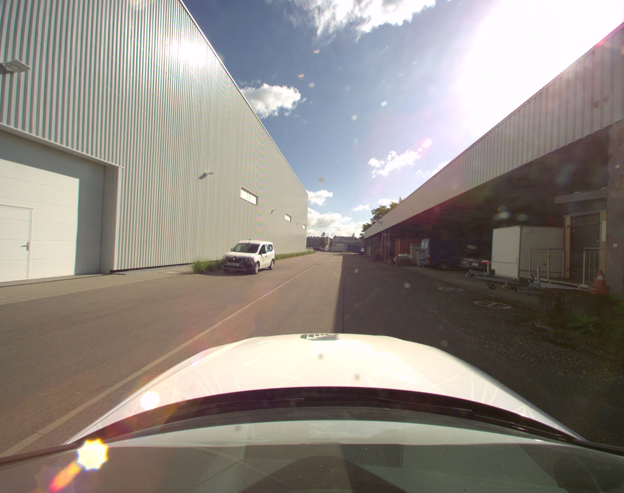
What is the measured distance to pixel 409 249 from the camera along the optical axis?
24.0 m

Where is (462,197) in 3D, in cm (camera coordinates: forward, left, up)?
(1663, -1040, 334)

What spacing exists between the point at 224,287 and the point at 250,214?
15737 millimetres

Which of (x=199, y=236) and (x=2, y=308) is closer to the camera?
(x=2, y=308)

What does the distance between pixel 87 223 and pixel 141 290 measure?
15.5ft

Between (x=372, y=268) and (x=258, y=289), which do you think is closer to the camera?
(x=258, y=289)

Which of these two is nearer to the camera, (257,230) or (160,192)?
(160,192)

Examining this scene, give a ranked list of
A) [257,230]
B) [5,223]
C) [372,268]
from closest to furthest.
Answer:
[5,223]
[372,268]
[257,230]

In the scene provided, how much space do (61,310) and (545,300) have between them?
31.9 feet

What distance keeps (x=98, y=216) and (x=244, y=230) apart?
12660 mm

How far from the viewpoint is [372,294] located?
7.64 meters

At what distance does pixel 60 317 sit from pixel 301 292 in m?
5.64

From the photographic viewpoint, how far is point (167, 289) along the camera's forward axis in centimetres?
739

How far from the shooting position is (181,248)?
13563 millimetres

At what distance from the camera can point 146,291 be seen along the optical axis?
7.07 m

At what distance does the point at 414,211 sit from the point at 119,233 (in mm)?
16868

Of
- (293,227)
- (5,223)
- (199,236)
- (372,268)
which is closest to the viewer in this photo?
(5,223)

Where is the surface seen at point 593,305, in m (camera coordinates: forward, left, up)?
(4.03, -4.78, -1.03)

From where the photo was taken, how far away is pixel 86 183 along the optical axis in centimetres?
904

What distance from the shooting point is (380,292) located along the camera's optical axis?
7.97 meters

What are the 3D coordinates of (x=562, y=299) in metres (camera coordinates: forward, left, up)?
(4.25, -4.48, -0.97)

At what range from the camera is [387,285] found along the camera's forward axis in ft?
31.5

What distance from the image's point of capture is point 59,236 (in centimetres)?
826
